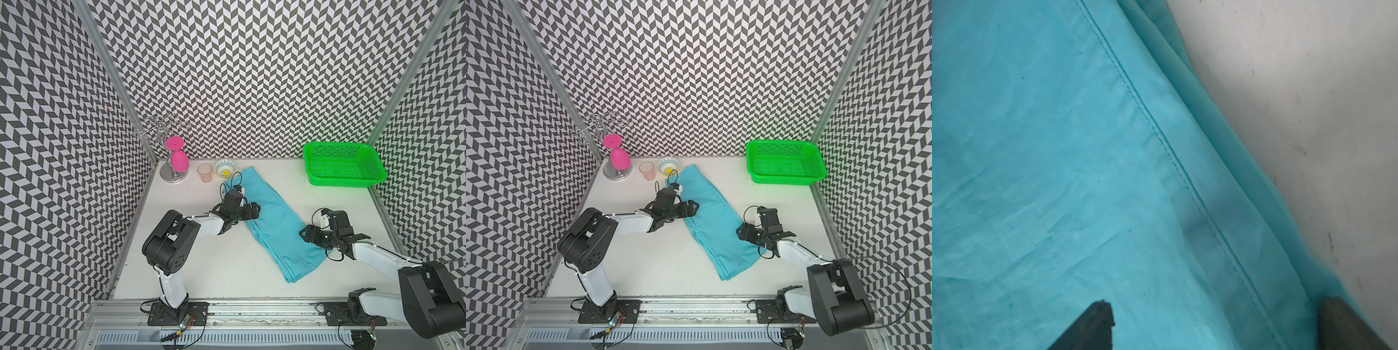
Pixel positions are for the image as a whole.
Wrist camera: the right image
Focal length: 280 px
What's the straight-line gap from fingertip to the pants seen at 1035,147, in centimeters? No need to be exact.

about 12 centimeters

